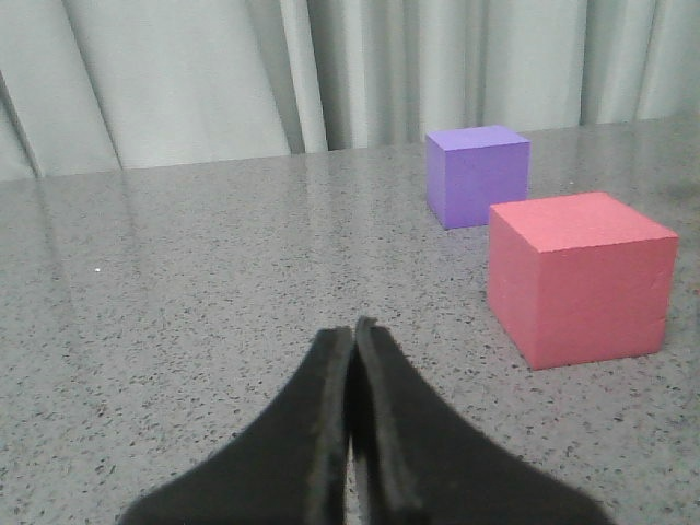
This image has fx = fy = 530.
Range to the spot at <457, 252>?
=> 35.7 centimeters
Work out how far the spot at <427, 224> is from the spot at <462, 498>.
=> 35.0 centimeters
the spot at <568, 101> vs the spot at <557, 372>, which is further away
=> the spot at <568, 101>
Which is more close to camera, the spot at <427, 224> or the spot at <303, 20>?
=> the spot at <427, 224>
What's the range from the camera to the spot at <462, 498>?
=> 6.0 centimeters
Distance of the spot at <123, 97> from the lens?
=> 59.9 centimeters
